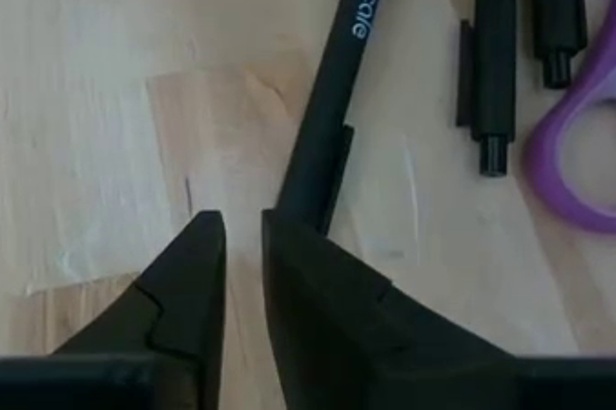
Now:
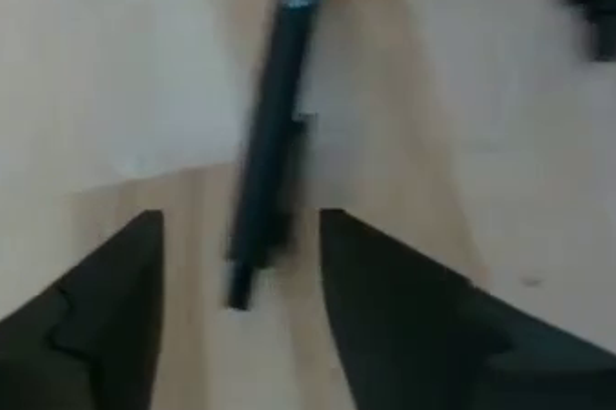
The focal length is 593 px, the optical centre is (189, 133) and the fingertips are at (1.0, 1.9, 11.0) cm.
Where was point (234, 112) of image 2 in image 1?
[170, 220]
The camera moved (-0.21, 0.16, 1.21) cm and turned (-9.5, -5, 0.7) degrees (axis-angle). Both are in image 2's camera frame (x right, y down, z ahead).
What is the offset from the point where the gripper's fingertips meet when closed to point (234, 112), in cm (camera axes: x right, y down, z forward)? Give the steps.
Match in image 1: (170, 220)
Lens distortion: small
With the camera's turn undone = (170, 220) rotated by (9.5, 5, -0.7) degrees = (222, 121)
Parallax in x = 222 - 234 = -12 px
Pixels from centre = 222 - 189 = 33 px
Depth = (focal length * move right - pixels from centre * move ahead) / parallax = (593 * (-0.21) - 33 * 1.21) / (-12) = (-124.53 - 39.93) / (-12) = -164.46 / (-12) = 13.7 cm
Right of the camera = (x - centre x) * depth / focal length = (234 - 189) * 13.7 / 593 = 1.0 cm
Down from the camera = (y - centre y) * depth / focal length = (112 - 133) * 13.7 / 593 = -0.5 cm
From the fingertips = (right, down, depth) - fingertips = (1.0, -0.5, 13.7) - (1.0, 1.9, 11.0) = (0.0, -2.4, 2.7) cm
Would closing now pinch that exact spot? no
